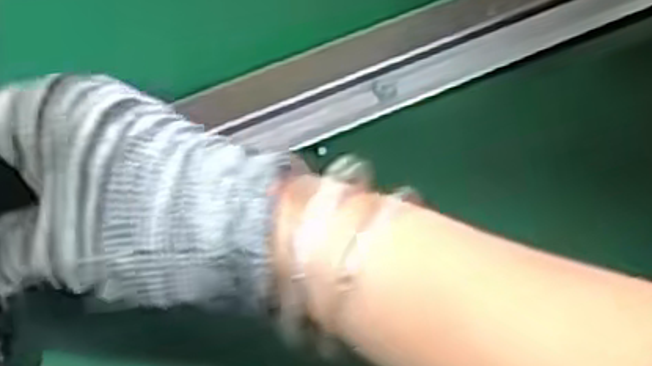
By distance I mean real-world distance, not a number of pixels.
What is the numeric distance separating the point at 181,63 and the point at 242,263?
25.6 cm

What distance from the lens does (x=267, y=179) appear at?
320mm

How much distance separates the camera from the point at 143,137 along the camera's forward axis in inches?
12.97

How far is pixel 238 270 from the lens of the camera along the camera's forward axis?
320mm

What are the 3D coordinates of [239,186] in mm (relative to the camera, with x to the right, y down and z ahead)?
(-25, 1, 319)

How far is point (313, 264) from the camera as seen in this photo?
0.31 meters

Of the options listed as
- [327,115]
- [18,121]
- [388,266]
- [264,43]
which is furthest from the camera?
[264,43]

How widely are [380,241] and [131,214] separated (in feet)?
0.25

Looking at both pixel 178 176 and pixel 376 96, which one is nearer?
pixel 178 176

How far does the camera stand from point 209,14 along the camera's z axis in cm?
55.7

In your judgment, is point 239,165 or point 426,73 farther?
point 426,73

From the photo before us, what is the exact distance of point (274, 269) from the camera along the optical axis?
315 millimetres

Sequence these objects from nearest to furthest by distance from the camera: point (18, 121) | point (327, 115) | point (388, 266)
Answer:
point (388, 266) → point (18, 121) → point (327, 115)

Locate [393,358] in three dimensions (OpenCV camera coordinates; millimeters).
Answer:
(19, 50, 314)

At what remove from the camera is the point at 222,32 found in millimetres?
554

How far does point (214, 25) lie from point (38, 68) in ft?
0.31

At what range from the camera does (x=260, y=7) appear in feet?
1.82

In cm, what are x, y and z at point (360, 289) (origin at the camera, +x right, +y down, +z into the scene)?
(1.0, 3.0, 30.9)

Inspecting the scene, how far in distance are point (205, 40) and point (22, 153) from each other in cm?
23.0

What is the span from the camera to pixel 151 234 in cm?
31.8

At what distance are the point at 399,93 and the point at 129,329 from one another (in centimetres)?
15.0

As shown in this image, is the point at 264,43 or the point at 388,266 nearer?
the point at 388,266
